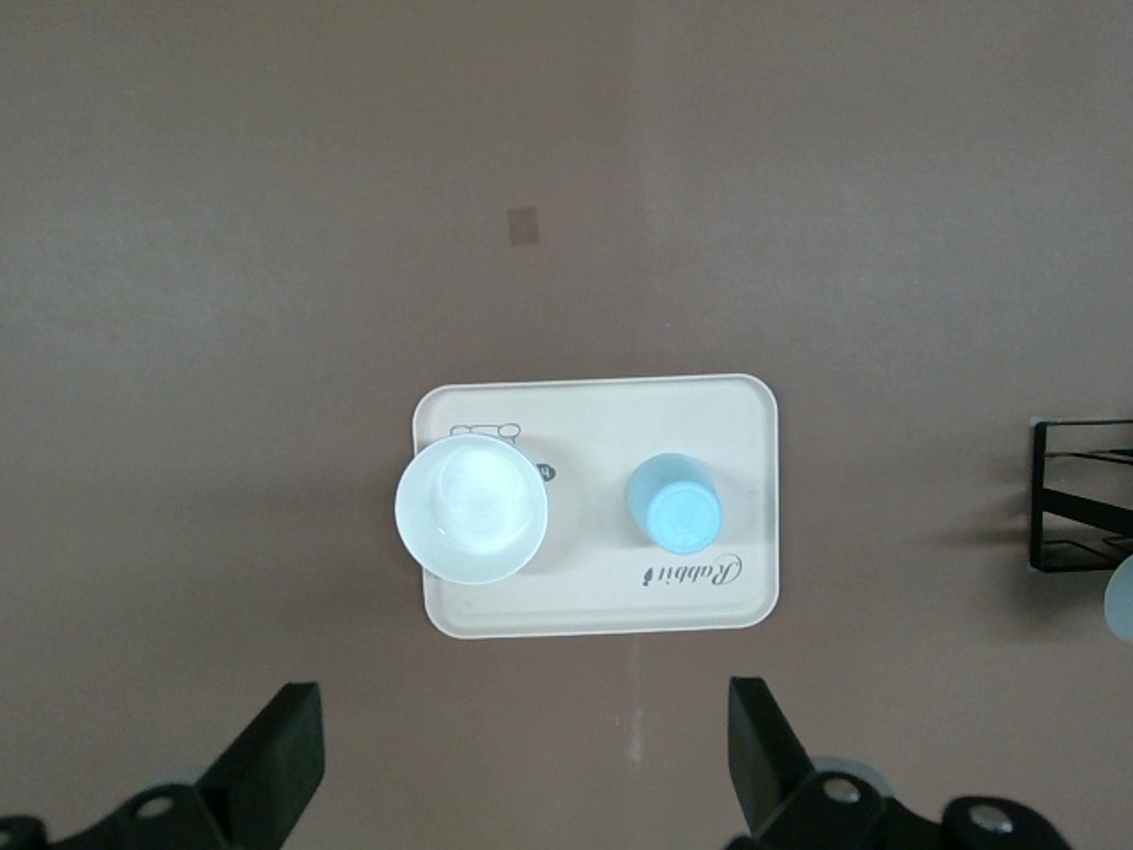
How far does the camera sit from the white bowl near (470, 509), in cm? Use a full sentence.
Seen from the camera, the white bowl near (470, 509) lies at a depth of 57.7cm.
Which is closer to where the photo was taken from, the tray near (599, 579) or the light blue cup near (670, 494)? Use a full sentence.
When the tray near (599, 579) and the light blue cup near (670, 494) are compared by distance to the camera, the closer is the light blue cup.
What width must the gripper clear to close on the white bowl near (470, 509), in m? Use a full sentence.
The true width of the white bowl near (470, 509) is 0.119m.
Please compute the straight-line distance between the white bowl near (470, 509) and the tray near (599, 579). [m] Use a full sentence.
The 3D distance between the white bowl near (470, 509) and the tray near (599, 579) comes to 0.129m.
